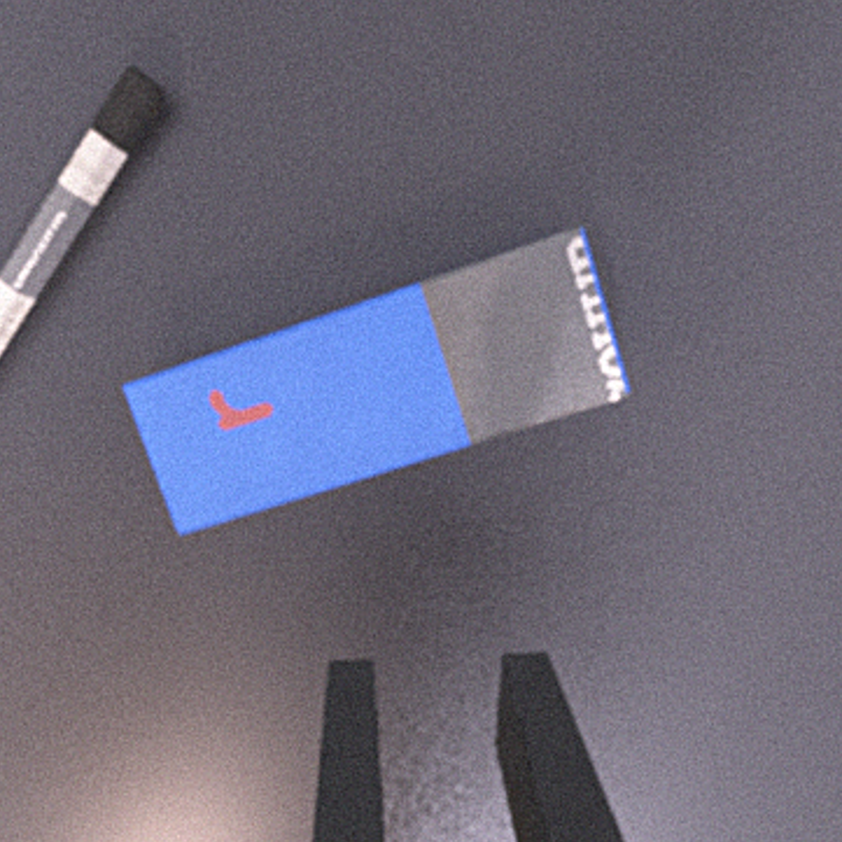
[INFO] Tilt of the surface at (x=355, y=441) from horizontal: 0°
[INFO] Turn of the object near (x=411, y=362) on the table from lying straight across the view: 18°
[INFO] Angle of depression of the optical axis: 83°
